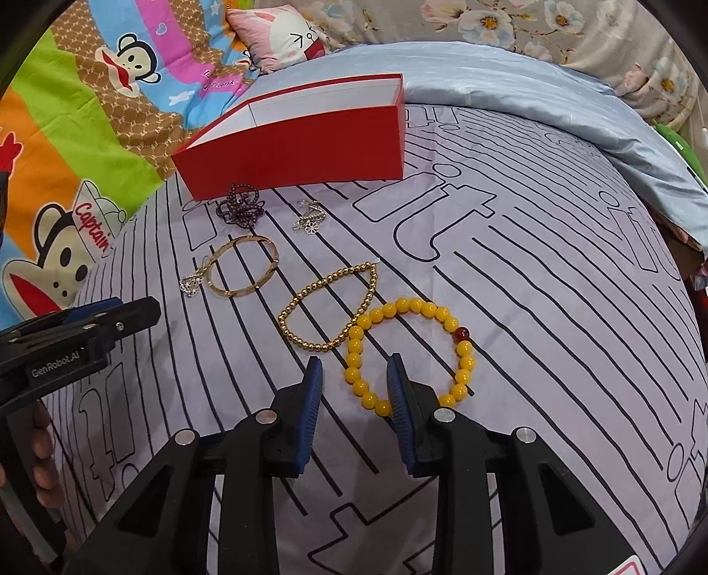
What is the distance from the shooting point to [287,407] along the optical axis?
0.085m

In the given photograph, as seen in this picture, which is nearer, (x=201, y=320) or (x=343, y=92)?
(x=201, y=320)

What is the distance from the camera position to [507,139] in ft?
0.804

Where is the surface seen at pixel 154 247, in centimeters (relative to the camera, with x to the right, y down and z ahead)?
(-20.7, -5.2, 22.4)

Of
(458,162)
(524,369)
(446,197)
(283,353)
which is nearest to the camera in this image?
(524,369)

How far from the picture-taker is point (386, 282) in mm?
156

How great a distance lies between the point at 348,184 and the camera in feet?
0.715

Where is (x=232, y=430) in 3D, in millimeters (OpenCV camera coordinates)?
(-36, 39, 68)

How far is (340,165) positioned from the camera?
20.7cm

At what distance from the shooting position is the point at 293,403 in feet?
0.286

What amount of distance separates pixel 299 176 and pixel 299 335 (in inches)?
5.90

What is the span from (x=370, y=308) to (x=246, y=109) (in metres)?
0.365

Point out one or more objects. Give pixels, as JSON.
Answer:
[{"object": "yellow bead bracelet", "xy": [412, 350]}]

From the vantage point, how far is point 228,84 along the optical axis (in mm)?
467

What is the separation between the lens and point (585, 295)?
0.410 feet

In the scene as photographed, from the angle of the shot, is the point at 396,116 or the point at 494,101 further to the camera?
the point at 494,101

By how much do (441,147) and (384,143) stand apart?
3.60 inches

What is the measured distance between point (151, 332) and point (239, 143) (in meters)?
0.171
